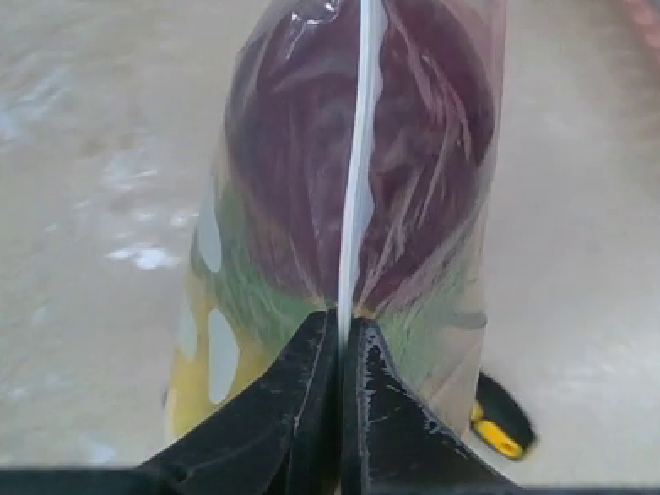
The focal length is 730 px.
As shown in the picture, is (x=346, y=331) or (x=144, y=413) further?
(x=144, y=413)

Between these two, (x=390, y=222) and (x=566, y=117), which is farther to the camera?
(x=566, y=117)

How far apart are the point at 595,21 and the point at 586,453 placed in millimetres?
262

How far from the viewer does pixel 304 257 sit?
160 millimetres

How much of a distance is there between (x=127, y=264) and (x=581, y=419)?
0.945 feet

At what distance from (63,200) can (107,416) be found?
0.13m

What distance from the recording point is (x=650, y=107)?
0.42m

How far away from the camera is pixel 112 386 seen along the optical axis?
0.45m

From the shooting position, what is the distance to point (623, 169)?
424 mm

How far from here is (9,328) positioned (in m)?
0.45

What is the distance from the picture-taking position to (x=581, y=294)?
0.43 metres

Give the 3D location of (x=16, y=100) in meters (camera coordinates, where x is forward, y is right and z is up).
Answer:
(0.431, -0.182, 0.086)

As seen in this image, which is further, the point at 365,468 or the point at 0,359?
the point at 0,359

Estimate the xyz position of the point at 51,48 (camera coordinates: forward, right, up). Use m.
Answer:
(0.428, -0.161, 0.116)

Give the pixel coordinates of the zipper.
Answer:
[367, 51]

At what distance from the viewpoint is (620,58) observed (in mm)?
418

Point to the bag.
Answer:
(427, 161)

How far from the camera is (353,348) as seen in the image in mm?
121

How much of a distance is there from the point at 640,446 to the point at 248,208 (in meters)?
0.36
